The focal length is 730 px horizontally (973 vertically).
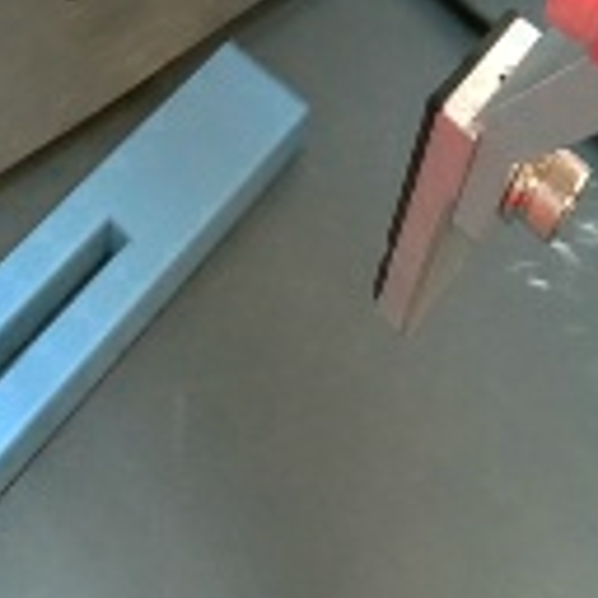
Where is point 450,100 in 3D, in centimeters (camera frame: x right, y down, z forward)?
(2.2, -2.2, 11.0)

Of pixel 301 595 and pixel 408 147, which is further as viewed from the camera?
pixel 408 147

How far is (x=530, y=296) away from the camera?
260mm

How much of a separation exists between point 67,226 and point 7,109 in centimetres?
4.4

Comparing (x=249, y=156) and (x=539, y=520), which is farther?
(x=249, y=156)

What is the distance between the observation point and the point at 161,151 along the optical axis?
24.6 centimetres

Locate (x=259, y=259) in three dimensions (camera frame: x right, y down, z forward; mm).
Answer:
(-14, -10, 251)

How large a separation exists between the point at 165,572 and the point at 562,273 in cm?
15.5

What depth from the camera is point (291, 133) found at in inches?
10.26

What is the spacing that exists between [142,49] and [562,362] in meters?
0.167

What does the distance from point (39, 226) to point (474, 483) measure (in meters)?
0.145

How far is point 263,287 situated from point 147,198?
0.045 meters

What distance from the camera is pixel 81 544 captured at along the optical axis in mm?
201

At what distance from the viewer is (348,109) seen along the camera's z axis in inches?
11.32

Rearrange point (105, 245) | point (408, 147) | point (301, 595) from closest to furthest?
point (301, 595) < point (105, 245) < point (408, 147)

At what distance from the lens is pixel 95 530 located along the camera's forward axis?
0.203 metres

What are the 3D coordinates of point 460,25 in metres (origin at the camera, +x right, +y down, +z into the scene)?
(0.067, -0.087, 0.317)

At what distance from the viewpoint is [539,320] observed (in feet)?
0.840

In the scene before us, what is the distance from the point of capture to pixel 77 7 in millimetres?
251

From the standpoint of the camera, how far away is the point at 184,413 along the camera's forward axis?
223mm

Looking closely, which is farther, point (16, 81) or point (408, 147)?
point (408, 147)

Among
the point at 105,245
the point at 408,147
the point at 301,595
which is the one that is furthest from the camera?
the point at 408,147
